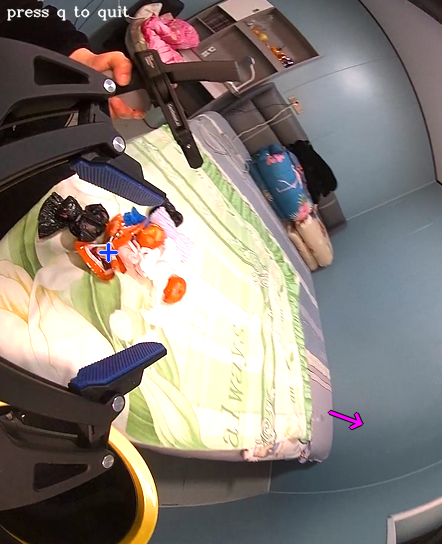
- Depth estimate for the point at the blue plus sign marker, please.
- 1.1 ft
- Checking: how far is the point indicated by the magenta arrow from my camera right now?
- 3.3 ft
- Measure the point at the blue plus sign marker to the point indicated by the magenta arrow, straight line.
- 5.6 ft
